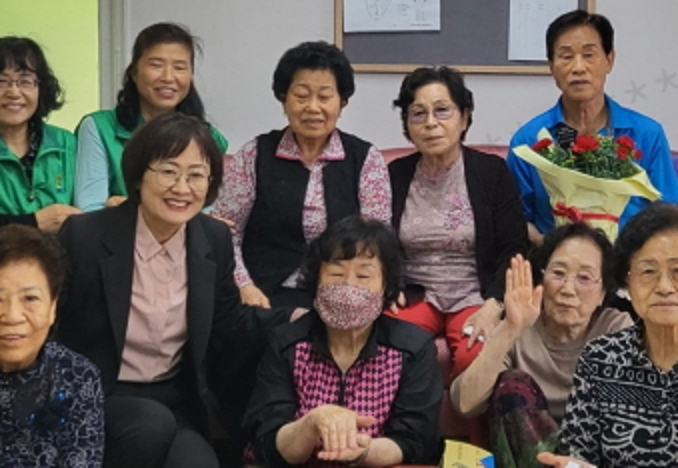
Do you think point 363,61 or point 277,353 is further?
point 363,61

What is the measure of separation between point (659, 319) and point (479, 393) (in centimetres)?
54

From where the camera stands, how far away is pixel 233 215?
351cm

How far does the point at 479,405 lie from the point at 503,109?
177 cm

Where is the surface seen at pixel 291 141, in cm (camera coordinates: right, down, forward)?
(-13, -26, 355)

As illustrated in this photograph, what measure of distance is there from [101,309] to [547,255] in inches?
40.8

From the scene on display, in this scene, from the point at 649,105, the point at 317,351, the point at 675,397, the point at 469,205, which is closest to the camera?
the point at 675,397

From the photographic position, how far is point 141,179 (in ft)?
9.97

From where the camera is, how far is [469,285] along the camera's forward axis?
3420 millimetres

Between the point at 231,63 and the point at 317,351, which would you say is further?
the point at 231,63

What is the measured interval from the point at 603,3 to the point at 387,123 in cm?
85

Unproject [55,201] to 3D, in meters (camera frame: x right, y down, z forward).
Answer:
(-0.77, -0.09, 3.59)

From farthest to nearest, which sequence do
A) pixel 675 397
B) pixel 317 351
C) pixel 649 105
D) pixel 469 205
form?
pixel 649 105
pixel 469 205
pixel 317 351
pixel 675 397

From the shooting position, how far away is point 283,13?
4390mm

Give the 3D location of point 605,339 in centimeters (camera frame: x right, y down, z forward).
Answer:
(53, 21, 254)

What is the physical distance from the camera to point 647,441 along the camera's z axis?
2.46 metres

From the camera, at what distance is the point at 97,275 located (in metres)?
3.03

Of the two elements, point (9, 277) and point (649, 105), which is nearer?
point (9, 277)

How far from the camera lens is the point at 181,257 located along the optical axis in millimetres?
3091

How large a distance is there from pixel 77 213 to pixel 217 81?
1184 mm

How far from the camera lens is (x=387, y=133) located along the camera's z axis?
4.41m

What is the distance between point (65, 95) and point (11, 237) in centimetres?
206

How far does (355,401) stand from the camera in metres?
2.85
